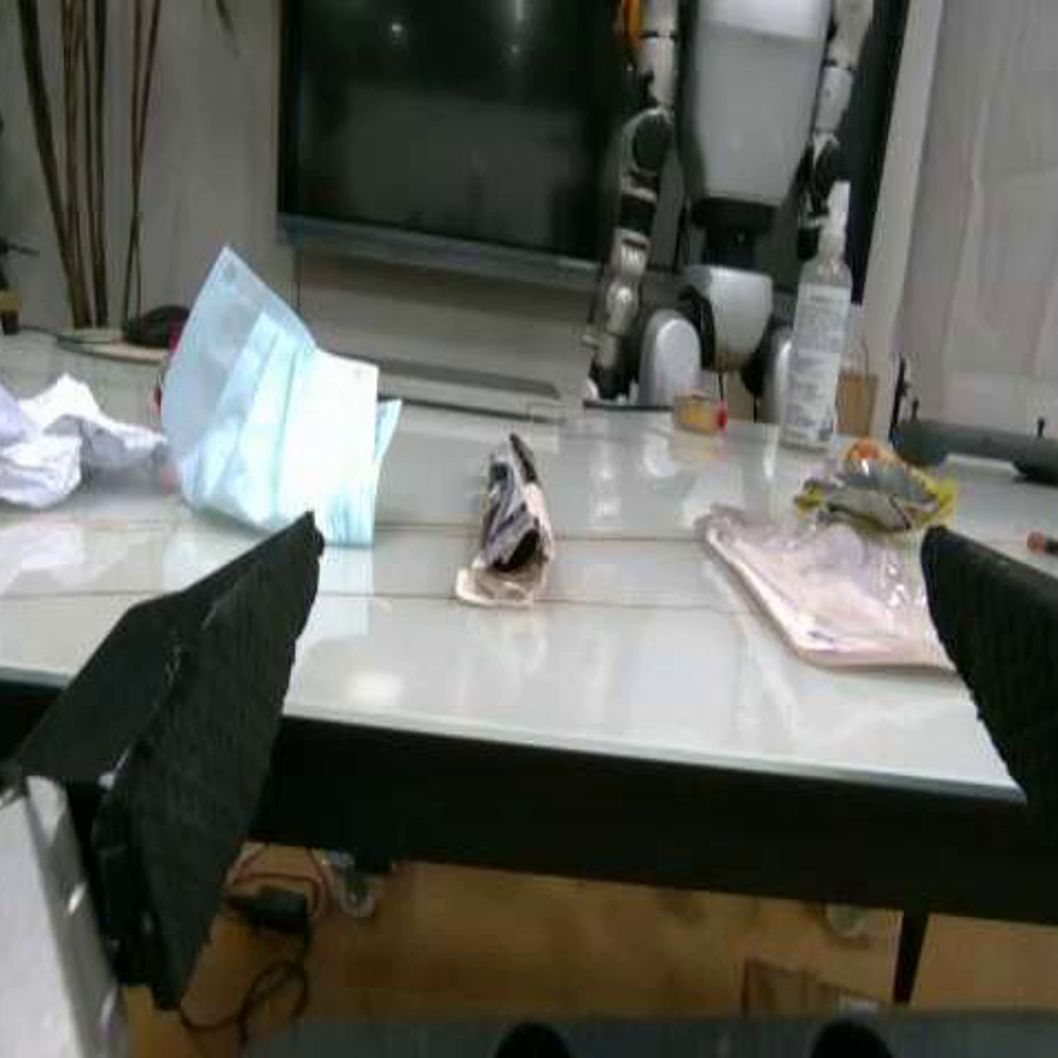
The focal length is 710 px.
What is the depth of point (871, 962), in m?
1.415
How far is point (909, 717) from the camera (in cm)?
26.2
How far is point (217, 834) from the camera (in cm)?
8.8
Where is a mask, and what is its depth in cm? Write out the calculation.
Location: (276, 422)
Endpoints: (167, 373), (396, 421)
Size in the image = sqrt((396 - 167)^2 + (421 - 373)^2) = 234 px
Physical size ≈ 11.4 cm
Depth = focal length * physical size / size in the image = 710 * 11.4 / 234 = 34.6 cm
